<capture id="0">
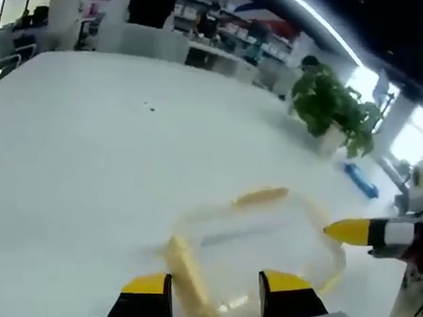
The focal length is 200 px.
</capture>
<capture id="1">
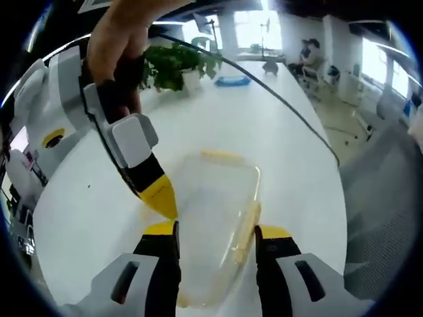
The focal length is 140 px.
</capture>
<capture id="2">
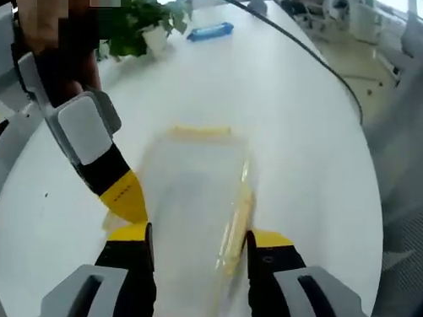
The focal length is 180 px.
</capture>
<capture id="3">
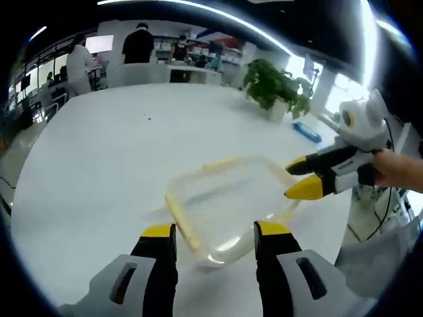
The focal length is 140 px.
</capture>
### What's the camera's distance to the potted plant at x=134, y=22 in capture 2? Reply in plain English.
From the lens, the potted plant at x=134, y=22 in capture 2 is about 395 mm away.

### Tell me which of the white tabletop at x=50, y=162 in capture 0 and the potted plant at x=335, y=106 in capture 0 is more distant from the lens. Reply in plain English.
Of the white tabletop at x=50, y=162 in capture 0 and the potted plant at x=335, y=106 in capture 0, the one farther from the camera is the potted plant.

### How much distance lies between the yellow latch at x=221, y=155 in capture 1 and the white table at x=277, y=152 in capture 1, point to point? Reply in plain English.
In the real scene, the yellow latch at x=221, y=155 in capture 1 and the white table at x=277, y=152 in capture 1 are separated by 115 mm, point to point.

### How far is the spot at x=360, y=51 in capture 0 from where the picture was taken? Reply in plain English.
Relative to the camera, the spot at x=360, y=51 in capture 0 sits at a depth of 3326 mm.

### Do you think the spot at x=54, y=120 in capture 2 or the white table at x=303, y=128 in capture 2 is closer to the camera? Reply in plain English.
Between the spot at x=54, y=120 in capture 2 and the white table at x=303, y=128 in capture 2, the one that comes first in depth is the spot at x=54, y=120 in capture 2.

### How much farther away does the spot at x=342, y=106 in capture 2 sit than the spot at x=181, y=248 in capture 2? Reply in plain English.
The depth of the spot at x=342, y=106 in capture 2 minus the depth of the spot at x=181, y=248 in capture 2 comes out to 57 mm.

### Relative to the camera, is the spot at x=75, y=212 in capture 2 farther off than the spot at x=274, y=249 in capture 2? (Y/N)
Y.

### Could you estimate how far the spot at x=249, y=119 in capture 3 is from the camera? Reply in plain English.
The camera is separated from the spot at x=249, y=119 in capture 3 by 563 mm.

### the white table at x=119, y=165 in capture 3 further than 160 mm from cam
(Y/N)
Y.

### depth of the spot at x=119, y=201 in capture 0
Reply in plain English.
The range from the camera to the spot at x=119, y=201 in capture 0 is 207 mm.

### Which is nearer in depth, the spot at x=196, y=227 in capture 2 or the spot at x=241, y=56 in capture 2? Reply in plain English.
Weighing the spot at x=196, y=227 in capture 2 against the spot at x=241, y=56 in capture 2 for camera distance, the nearer is the spot at x=196, y=227 in capture 2.

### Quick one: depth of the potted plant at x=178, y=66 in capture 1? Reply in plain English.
The camera depth at the potted plant at x=178, y=66 in capture 1 is 470 mm.

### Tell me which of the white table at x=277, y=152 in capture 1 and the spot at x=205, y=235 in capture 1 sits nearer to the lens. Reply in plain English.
In the comparison between the white table at x=277, y=152 in capture 1 and the spot at x=205, y=235 in capture 1, the closer to the camera is the spot at x=205, y=235 in capture 1.

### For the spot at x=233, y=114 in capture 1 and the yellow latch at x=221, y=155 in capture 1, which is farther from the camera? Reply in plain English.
Ranking the spot at x=233, y=114 in capture 1 and the yellow latch at x=221, y=155 in capture 1 by depth, the farther comes out as the spot at x=233, y=114 in capture 1.

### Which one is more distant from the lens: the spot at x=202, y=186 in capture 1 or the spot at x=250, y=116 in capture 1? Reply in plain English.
Between the spot at x=202, y=186 in capture 1 and the spot at x=250, y=116 in capture 1, the one lying at greater depth is the spot at x=250, y=116 in capture 1.

